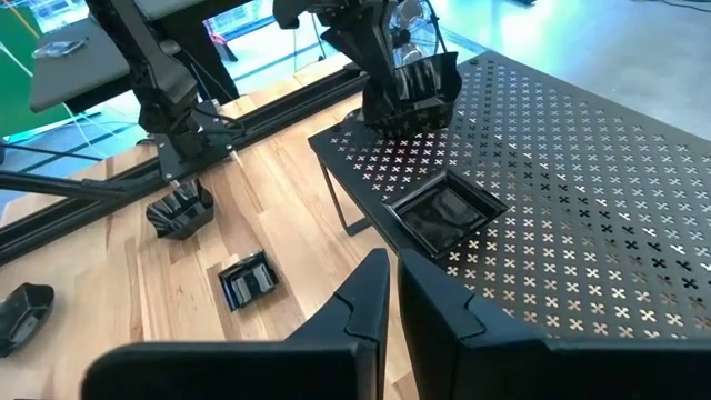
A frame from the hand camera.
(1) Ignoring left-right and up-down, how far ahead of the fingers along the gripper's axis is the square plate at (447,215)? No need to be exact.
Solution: 14cm
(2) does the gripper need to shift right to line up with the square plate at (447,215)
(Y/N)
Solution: Y
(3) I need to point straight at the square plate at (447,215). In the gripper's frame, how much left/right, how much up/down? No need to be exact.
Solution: 5cm right and 4cm down
